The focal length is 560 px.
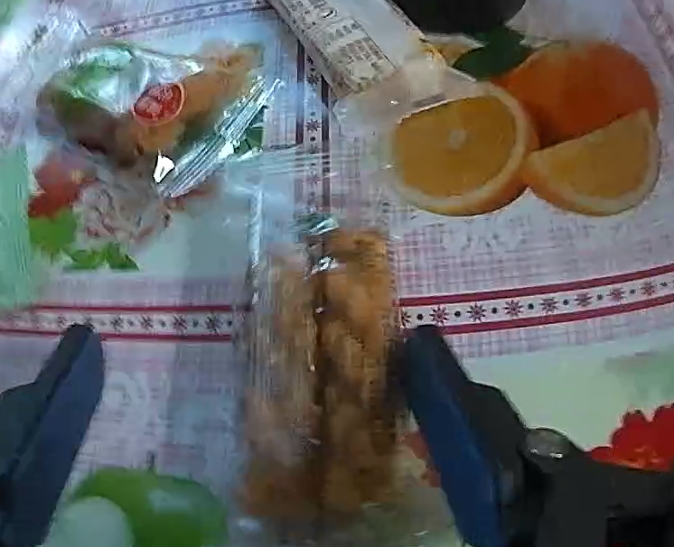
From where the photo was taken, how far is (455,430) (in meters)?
0.093

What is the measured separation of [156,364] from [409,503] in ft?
0.226

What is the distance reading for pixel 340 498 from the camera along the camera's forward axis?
0.111 metres

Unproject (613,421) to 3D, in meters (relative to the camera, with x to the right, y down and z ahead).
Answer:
(0.063, 0.035, 0.112)

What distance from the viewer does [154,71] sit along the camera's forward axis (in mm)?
150

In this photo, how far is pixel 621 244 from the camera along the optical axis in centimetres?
12.8

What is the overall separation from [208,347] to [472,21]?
125mm

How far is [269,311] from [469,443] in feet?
0.182

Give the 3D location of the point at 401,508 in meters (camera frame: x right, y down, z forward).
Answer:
(0.015, 0.051, 0.112)

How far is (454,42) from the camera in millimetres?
162

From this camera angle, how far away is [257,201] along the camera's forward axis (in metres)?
0.148

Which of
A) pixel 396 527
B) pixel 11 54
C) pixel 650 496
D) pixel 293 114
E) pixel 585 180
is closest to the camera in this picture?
pixel 650 496

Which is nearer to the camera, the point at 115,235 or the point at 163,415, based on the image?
the point at 163,415

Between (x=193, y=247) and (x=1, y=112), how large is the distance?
0.356 feet

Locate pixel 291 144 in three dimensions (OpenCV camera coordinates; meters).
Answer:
(-0.013, -0.036, 0.154)

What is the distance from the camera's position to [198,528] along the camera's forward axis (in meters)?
0.114

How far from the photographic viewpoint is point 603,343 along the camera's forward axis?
0.393 ft

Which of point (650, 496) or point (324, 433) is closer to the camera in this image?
point (650, 496)

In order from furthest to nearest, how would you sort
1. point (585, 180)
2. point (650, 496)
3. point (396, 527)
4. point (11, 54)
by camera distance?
point (11, 54) → point (585, 180) → point (396, 527) → point (650, 496)

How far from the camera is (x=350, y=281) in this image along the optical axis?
5.05 inches

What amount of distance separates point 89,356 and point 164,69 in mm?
92

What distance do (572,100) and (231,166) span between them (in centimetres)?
10.1

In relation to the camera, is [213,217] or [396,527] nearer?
[396,527]
